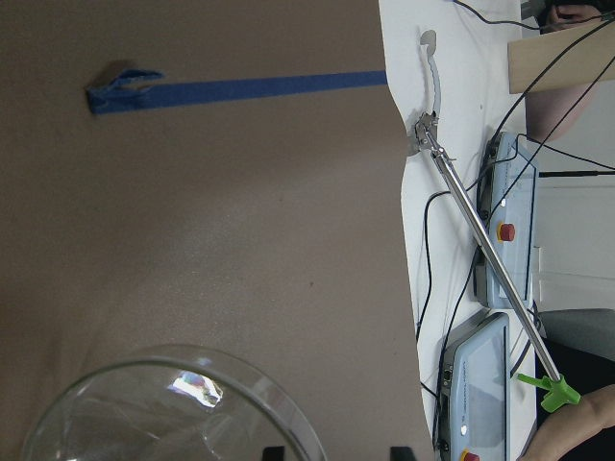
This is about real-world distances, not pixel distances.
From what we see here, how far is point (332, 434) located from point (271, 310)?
0.371ft

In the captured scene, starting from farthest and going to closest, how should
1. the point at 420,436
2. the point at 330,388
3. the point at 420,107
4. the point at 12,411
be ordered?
the point at 420,107
the point at 420,436
the point at 330,388
the point at 12,411

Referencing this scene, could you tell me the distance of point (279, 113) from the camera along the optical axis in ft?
0.84

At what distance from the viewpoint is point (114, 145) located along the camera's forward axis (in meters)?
0.19

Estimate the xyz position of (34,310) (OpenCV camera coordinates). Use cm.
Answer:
(-10.4, 3.0, 16.9)

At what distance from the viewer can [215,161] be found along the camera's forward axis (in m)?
0.23

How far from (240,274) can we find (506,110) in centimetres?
72.2

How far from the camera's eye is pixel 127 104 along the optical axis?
7.55 inches

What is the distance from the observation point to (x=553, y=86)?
75.6 centimetres

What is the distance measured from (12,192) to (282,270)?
144 mm

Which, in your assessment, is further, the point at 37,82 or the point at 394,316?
the point at 394,316

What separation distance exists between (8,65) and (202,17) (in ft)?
0.30

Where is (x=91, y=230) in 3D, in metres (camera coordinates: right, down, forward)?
(-0.089, -0.001, 0.183)

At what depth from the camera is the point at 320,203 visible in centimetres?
28.8

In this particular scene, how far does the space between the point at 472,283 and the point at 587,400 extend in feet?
2.08

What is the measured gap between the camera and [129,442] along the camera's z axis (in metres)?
0.20

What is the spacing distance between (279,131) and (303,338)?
0.13m

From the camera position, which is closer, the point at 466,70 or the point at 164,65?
the point at 164,65

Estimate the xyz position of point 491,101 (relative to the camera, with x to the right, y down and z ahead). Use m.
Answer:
(0.306, -0.218, 0.742)

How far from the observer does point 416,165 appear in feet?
1.87

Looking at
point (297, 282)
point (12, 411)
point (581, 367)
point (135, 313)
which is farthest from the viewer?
point (581, 367)

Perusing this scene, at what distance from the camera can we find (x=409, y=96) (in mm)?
544

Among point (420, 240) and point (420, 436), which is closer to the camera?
point (420, 436)
